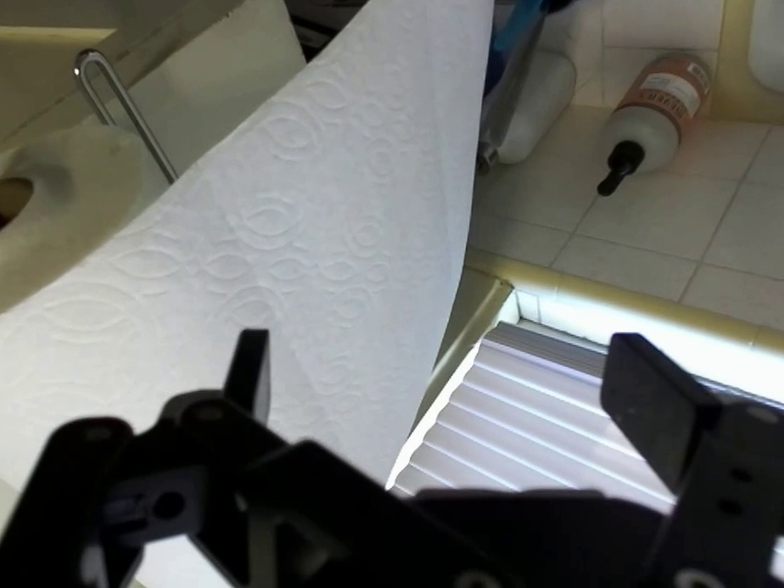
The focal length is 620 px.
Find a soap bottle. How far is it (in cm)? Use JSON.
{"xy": [649, 122], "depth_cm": 56.3}
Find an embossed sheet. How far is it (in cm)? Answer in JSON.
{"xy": [299, 241], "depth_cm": 26.7}
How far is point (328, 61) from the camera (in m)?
0.251
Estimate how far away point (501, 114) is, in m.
0.512
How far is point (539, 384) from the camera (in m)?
0.500
